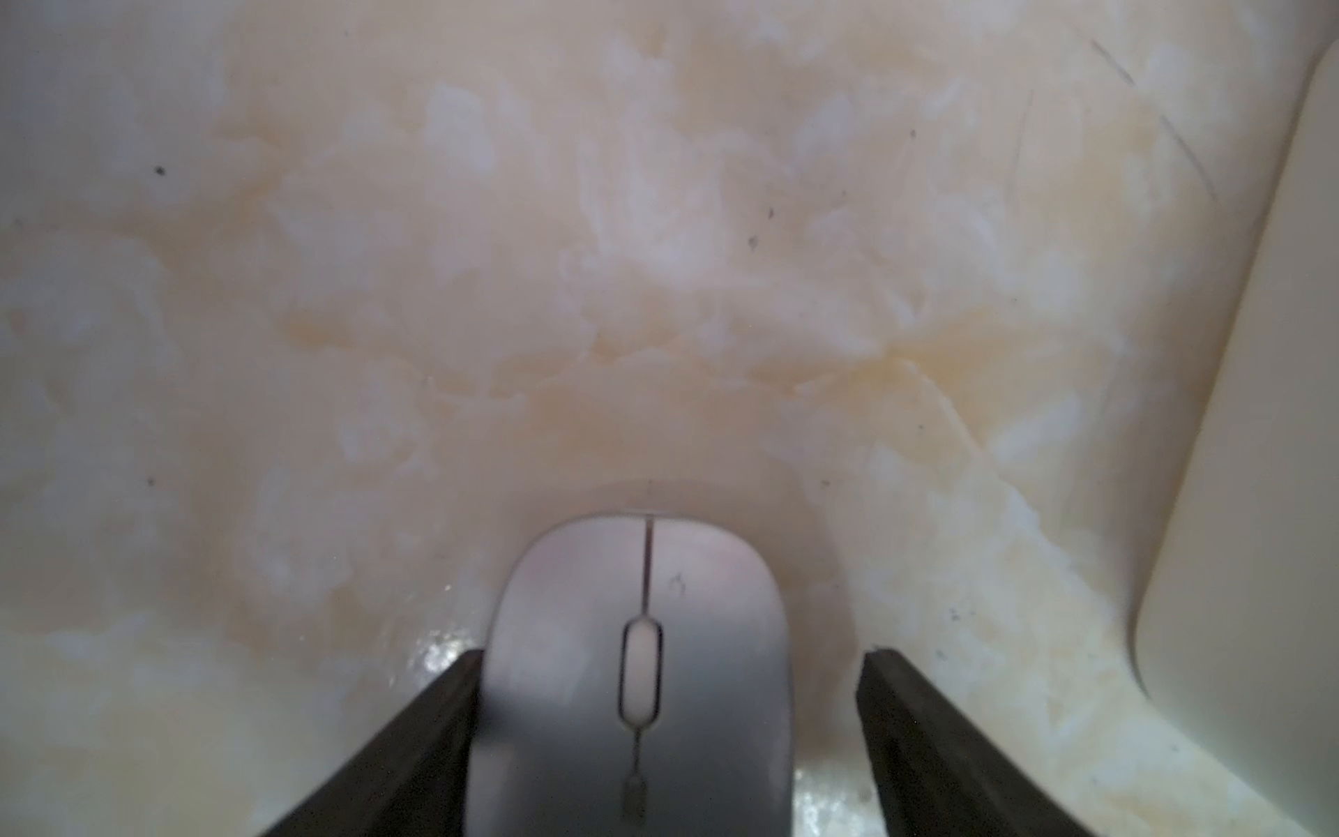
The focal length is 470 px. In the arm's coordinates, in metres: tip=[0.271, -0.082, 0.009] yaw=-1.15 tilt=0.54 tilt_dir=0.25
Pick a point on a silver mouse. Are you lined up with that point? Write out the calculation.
Silver mouse: pixel (634, 681)
Spot straight below the gripper: (674, 678)
Error right in the picture ≈ -0.008 m
Error up in the picture ≈ 0.006 m
Picture right, in the arm's axes = (cos(yaw), sin(yaw)) = (cos(-1.15), sin(-1.15)) = (0.408, -0.913)
Picture up, in the arm's axes = (-sin(yaw), cos(yaw)) = (0.913, 0.408)
Move = error right × picture right + error up × picture up = -0.008 × (0.408, -0.913) + 0.006 × (0.913, 0.408) = (0.002, 0.010) m
New position = tip + move = (0.271, -0.082) + (0.002, 0.010) = (0.273, -0.072) m
Length of the move = √(0.002² + 0.010²) = 0.010 m
Lined up (within 0.02 m)? 0.010 < 0.02, so yes
